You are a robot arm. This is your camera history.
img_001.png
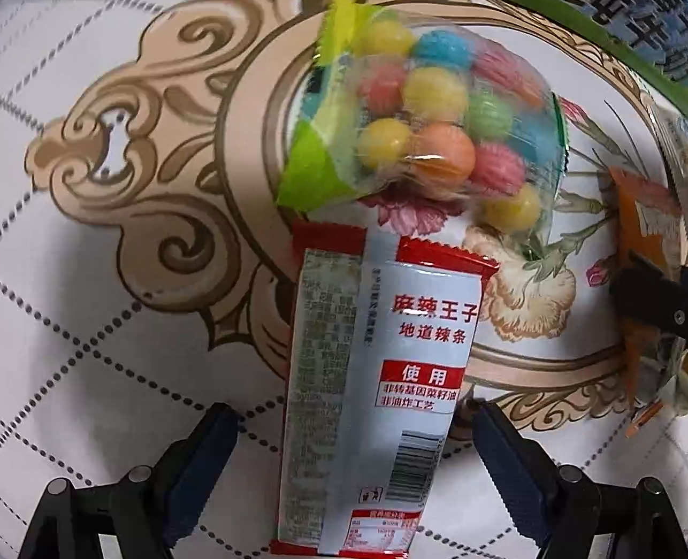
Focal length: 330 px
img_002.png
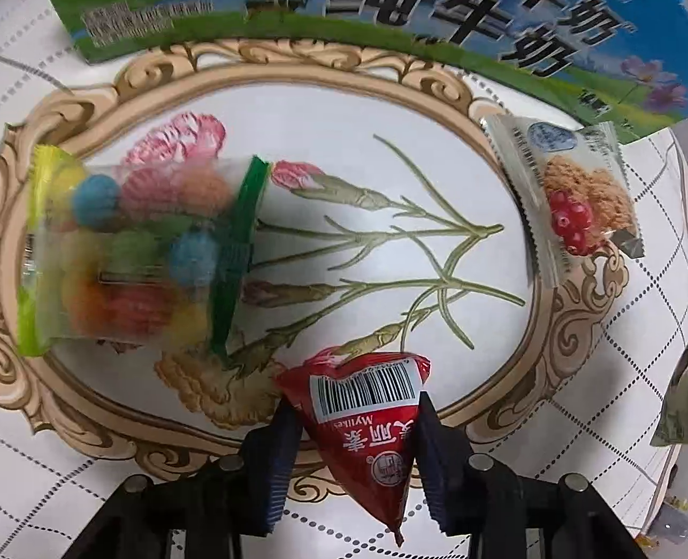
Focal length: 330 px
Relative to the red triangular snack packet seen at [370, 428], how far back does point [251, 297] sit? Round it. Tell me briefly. Around 2 centimeters deeper.
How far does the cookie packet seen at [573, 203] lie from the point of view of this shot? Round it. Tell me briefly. 12 centimeters, roughly.
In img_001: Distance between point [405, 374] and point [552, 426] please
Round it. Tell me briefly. Close to 8 centimeters.
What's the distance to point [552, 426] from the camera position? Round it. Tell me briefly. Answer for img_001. Looks like 11 centimeters.
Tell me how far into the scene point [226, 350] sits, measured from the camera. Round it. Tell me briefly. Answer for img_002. About 11 centimeters from the camera.
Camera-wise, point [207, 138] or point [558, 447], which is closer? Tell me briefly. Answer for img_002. Going with point [207, 138].
